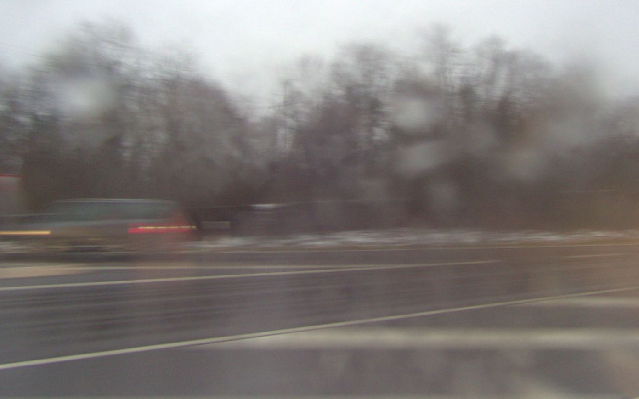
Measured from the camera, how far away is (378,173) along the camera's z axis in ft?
75.6

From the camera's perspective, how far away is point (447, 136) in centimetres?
2362

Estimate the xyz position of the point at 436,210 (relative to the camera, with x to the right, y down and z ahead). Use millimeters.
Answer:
(6162, 532, 23876)

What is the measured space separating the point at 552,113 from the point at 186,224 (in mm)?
22212

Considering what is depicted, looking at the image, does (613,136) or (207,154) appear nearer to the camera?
(207,154)

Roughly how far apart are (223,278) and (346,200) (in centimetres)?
1465

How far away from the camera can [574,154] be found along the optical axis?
87.9 feet

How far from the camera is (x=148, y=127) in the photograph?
2085cm

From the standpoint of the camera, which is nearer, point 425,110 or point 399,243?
point 399,243

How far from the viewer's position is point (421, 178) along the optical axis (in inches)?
910

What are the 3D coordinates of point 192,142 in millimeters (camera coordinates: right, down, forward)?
(-5783, -2485, 20534)

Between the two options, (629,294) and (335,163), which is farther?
(335,163)

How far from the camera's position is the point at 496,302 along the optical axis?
6.97 meters

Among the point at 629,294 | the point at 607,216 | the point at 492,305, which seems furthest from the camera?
the point at 607,216

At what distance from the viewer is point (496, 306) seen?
6.82 m

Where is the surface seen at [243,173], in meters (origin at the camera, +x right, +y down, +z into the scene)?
(-3.57, -1.17, 21.30)

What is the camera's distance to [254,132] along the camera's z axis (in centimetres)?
2184

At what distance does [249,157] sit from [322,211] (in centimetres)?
439

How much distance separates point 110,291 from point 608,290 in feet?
28.2

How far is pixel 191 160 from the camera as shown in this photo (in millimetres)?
20805

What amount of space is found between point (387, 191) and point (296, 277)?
48.2 ft

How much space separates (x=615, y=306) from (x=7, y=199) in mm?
18988

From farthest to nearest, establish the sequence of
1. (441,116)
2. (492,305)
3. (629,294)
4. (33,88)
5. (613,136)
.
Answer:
(613,136) → (441,116) → (33,88) → (629,294) → (492,305)
